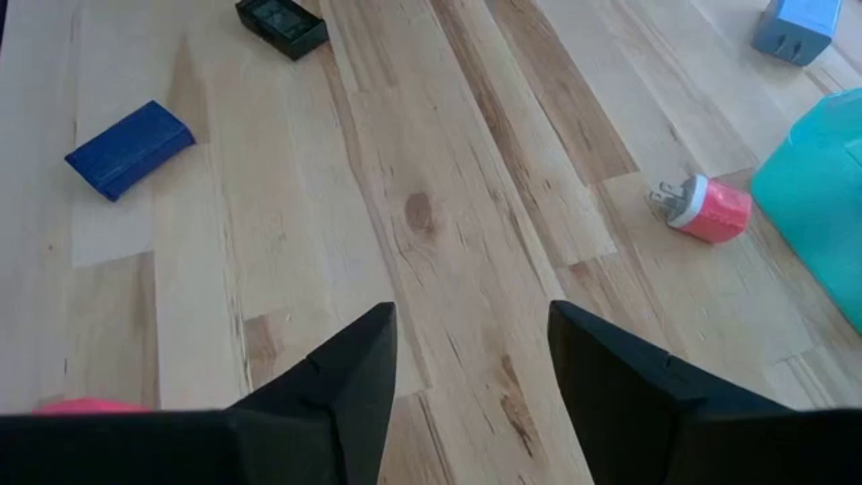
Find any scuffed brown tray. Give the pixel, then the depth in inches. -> Scuffed brown tray not visible.
What's the distance from the claw tips to the blue block at pixel (x=131, y=148)? I need it in inches. -> 10.3
